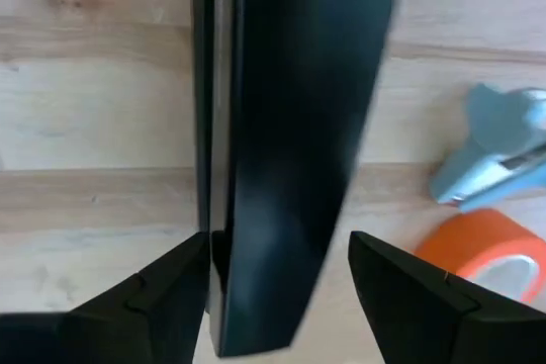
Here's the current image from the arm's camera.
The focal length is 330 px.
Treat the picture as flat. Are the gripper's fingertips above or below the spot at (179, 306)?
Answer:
above
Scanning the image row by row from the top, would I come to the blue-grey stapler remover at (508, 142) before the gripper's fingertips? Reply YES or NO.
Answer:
YES
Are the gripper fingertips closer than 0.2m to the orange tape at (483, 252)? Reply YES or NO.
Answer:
YES
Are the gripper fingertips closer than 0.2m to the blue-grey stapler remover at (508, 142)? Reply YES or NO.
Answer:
YES
